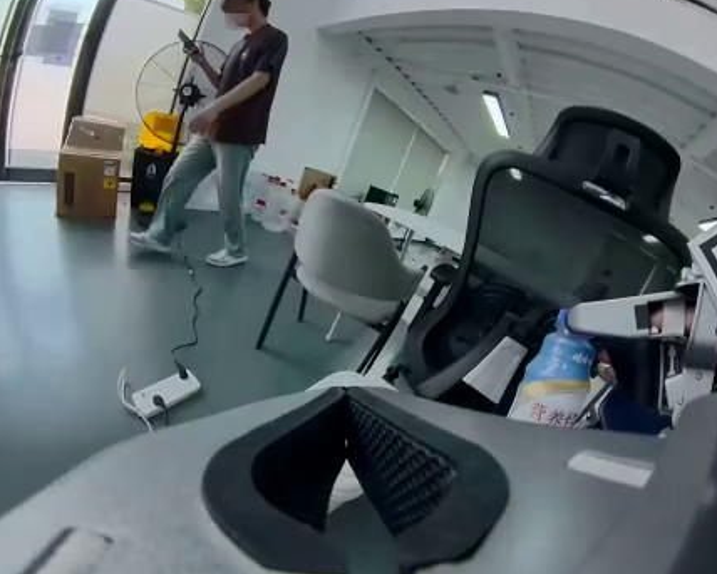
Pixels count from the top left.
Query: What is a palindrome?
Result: A palindrome is a word or phrase that reads the same forwards and backwards, such as "level".
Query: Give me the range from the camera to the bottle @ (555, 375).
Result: Around 192mm.
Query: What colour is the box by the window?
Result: Brown
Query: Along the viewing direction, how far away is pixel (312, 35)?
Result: Around 2091mm.
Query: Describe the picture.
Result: In a bright room, a person looks at a handheld device while walking near a large fan, with chairs, a power strip and a robotic gripper holding a blue-capped bottle closer to the camera.
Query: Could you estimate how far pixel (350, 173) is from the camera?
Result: Around 3810mm.
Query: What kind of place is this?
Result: It looks like an indoor office or workshop with a smooth grey-green floor.
